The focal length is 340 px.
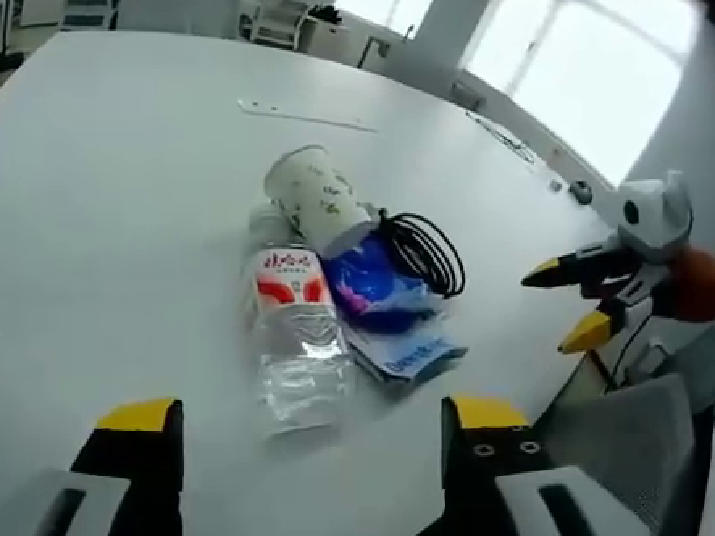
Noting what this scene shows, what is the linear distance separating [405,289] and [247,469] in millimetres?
191

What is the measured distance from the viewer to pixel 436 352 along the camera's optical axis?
0.269 metres

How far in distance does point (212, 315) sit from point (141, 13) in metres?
1.087

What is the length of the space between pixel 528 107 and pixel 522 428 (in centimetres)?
285.3

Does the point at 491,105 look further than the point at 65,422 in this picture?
Yes

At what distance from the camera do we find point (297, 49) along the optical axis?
282.0cm

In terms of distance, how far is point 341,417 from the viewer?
0.724 feet

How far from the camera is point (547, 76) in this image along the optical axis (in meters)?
2.042

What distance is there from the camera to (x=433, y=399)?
0.869ft

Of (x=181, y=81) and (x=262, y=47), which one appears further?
(x=262, y=47)

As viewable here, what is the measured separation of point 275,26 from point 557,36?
8.210 ft

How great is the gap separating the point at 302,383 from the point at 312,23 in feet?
11.338

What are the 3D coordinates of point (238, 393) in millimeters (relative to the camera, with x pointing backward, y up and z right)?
(-199, -81, -75)

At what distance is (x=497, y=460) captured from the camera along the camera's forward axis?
7.3 cm

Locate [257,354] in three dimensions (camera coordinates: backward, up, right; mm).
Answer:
(-220, -60, -67)

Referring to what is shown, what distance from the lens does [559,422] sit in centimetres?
30.7

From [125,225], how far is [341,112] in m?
0.540

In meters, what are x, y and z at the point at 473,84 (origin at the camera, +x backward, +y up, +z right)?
(-2.505, 1.538, 1.044)

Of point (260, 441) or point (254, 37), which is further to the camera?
point (254, 37)

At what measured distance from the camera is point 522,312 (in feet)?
1.398

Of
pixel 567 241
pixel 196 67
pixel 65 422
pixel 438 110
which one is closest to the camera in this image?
pixel 65 422

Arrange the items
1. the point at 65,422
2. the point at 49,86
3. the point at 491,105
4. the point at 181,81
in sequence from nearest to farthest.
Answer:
the point at 65,422 → the point at 49,86 → the point at 181,81 → the point at 491,105

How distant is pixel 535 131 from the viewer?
7.285ft
